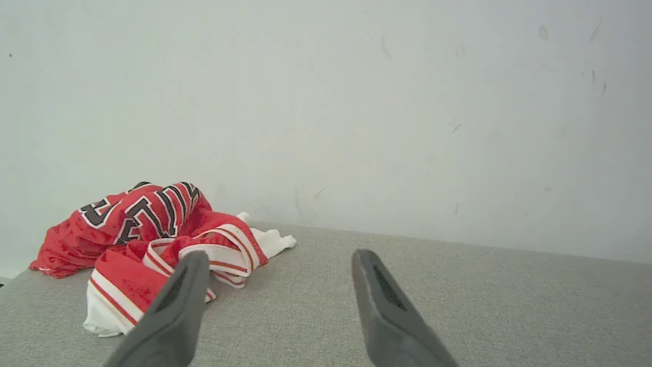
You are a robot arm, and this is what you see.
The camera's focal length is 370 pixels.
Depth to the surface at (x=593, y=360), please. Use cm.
roughly 28.8 cm

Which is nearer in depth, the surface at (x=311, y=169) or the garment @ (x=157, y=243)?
the garment @ (x=157, y=243)

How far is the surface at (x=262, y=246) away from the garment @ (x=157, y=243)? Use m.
roughly 0.121 m

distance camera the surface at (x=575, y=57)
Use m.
roughly 0.511 m

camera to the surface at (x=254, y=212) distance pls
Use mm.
roughly 668 mm

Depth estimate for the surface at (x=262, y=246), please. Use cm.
roughly 42.4 cm

